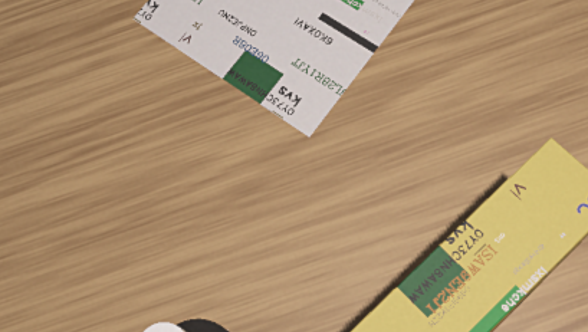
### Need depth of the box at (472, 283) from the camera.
Around 0.573 m

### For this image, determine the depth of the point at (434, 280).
Around 0.576 m

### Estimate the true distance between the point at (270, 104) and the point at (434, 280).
Around 0.273 m

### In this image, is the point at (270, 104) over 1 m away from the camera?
No

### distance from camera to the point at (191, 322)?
Around 0.586 m

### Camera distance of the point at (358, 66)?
Around 0.791 m

